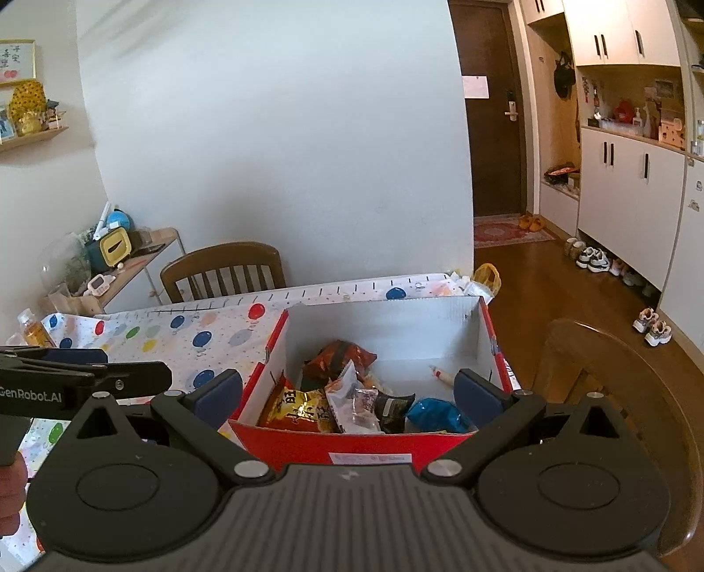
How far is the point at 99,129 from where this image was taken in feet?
3.400

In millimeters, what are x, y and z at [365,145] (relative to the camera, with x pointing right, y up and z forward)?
(64, 558, 1150)

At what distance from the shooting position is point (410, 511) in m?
0.045

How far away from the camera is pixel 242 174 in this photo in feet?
3.933

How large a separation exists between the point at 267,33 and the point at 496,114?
220.1 cm

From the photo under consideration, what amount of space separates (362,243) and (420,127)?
53.2cm

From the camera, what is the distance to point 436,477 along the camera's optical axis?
0.053 m

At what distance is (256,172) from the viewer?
3.924ft

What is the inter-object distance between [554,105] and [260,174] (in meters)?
2.554

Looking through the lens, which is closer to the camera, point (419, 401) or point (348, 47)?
point (419, 401)

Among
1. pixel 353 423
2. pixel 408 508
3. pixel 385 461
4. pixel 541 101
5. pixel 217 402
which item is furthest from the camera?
pixel 541 101

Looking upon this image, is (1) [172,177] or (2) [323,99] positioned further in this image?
(1) [172,177]

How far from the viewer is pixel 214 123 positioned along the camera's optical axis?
108.7cm

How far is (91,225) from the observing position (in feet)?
3.591

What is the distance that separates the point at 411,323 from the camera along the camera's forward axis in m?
0.446

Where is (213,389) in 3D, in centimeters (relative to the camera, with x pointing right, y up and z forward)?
(-4.6, -3.3, 10.3)

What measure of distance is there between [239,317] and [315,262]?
0.763 metres

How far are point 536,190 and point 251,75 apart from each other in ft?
8.361

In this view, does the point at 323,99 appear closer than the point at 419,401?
No

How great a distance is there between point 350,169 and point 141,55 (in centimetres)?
106.2

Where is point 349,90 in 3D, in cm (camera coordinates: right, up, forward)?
(0.3, 74.3, 103.7)

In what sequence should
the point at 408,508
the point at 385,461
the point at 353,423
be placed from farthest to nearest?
the point at 353,423 → the point at 385,461 → the point at 408,508

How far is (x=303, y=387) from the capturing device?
17.37 inches
